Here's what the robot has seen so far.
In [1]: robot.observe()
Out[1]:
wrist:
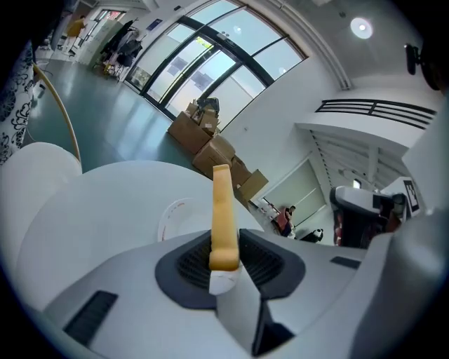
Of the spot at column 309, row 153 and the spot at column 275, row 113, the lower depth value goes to the spot at column 275, row 113.
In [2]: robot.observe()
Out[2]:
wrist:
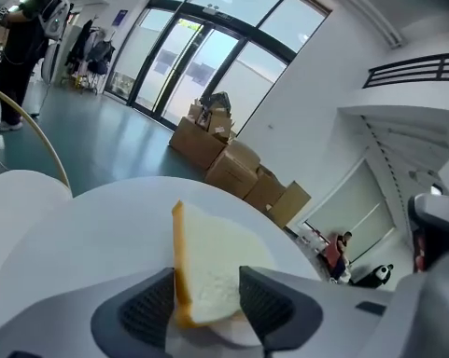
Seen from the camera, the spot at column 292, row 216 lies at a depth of 9.7 ft.
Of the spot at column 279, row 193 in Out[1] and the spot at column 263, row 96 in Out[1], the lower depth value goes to the spot at column 263, row 96 in Out[1].
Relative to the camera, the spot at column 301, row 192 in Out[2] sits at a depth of 9.3 ft.
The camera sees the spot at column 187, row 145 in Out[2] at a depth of 7.3 ft.
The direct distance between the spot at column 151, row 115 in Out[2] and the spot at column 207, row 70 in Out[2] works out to 5.0 ft.
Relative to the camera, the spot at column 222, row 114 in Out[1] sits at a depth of 8.4 ft.
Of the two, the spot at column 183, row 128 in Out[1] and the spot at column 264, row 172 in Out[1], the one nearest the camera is the spot at column 183, row 128 in Out[1].
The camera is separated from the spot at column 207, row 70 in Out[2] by 8.4 ft.
